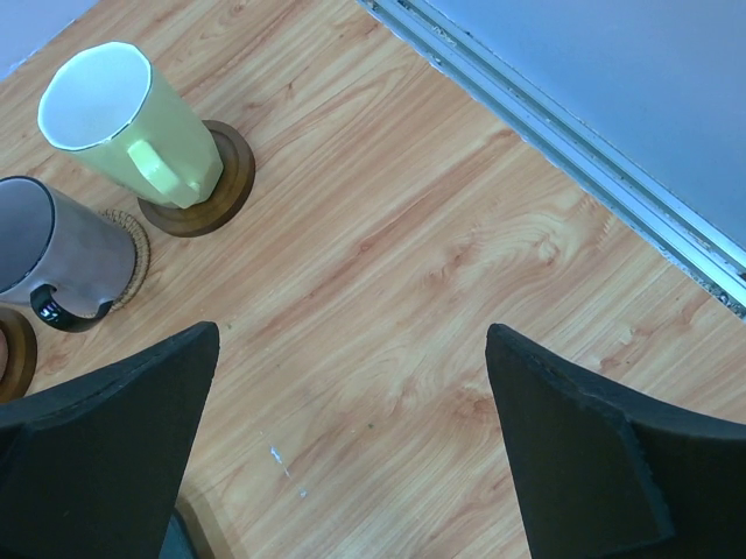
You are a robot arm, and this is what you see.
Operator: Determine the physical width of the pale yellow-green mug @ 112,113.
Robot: About 0.076 m
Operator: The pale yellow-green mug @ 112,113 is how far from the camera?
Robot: About 0.299 m
